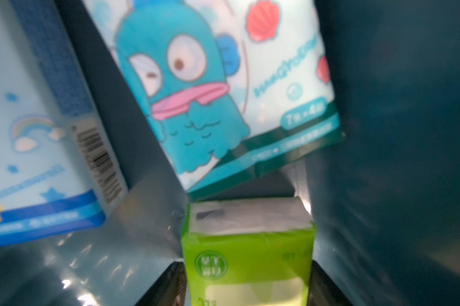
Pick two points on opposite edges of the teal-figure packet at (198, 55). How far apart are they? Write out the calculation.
Actual span ≈ 5.3 cm
Opposite edges: (129, 87), (313, 4)
Span in pixels = sqrt((313 - 129)^2 + (87 - 4)^2) = 202 px
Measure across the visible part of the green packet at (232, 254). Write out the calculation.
Actual span ≈ 4.9 cm
Opposite edges: (183, 255), (312, 254)
Span in pixels = sqrt((312 - 183)^2 + (255 - 254)^2) = 129 px
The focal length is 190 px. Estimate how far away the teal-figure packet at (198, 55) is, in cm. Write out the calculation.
Distance from the camera = focal length * actual span / span in pixels = 190 * 5.3 / 202 = 5.0 cm
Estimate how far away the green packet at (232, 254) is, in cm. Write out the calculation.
Distance from the camera = focal length * actual span / span in pixels = 190 * 4.9 / 129 = 7.2 cm
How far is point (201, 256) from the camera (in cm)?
7.1
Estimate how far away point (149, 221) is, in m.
0.096
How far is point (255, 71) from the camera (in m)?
0.052
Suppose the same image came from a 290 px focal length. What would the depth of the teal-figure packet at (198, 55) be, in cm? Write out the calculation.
Distance from the camera = focal length * actual span / span in pixels = 290 * 5.3 / 202 = 7.6 cm
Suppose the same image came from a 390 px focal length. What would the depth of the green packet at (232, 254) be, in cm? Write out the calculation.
Distance from the camera = focal length * actual span / span in pixels = 390 * 4.9 / 129 = 14.8 cm
